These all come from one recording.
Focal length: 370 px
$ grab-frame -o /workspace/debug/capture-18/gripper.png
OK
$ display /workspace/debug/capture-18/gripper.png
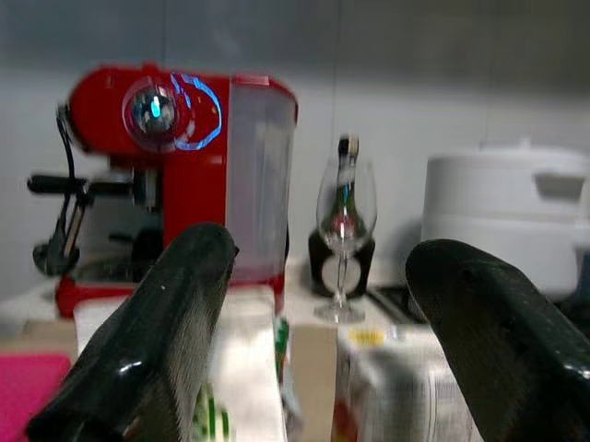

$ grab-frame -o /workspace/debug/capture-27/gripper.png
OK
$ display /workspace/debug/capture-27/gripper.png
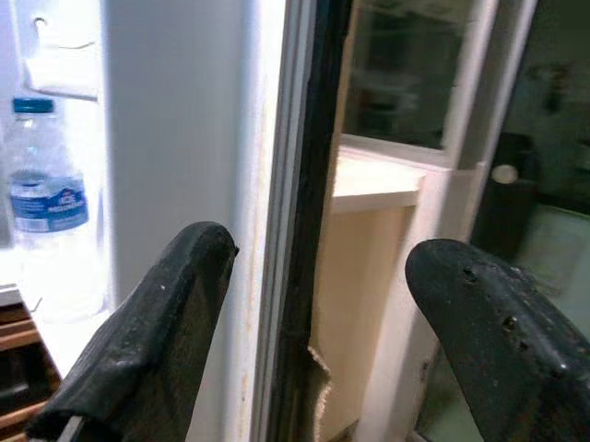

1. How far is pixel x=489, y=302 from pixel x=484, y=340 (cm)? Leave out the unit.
0.7
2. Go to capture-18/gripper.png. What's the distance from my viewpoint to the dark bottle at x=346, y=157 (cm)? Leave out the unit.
50.5
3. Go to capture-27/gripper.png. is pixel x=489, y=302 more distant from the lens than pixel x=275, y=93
No
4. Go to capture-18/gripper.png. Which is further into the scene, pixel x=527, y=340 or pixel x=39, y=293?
pixel x=39, y=293
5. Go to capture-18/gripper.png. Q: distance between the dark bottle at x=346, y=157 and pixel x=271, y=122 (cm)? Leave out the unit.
13.9
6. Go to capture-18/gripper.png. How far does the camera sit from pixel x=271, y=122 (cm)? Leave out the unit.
40.5
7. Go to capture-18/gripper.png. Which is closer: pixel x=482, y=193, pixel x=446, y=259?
pixel x=446, y=259
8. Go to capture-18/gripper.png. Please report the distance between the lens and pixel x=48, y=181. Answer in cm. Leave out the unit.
43.7
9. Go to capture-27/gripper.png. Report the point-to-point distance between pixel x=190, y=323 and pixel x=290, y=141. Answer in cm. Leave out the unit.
13.1
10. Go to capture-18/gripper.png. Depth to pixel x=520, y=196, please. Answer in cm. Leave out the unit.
39.8
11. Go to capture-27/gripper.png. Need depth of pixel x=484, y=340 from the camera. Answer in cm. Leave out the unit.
6.9
